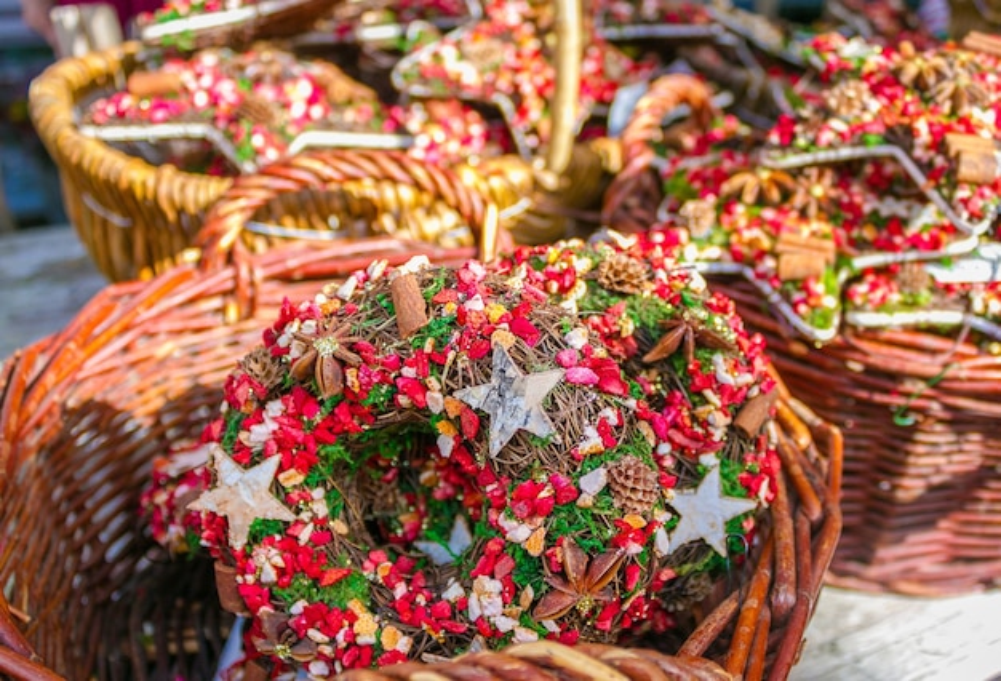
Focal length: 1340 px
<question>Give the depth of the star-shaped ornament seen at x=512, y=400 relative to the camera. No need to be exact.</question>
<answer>Roughly 49 cm.</answer>
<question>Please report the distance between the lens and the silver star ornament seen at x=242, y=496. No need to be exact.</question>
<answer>Looks like 52 cm.</answer>
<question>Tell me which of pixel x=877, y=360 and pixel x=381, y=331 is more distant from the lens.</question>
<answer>The farther one is pixel x=877, y=360.</answer>
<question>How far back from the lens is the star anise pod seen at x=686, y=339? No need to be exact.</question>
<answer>I'd estimate 54 cm.</answer>
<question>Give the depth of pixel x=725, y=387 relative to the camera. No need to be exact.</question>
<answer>Somewhere near 54 cm.</answer>
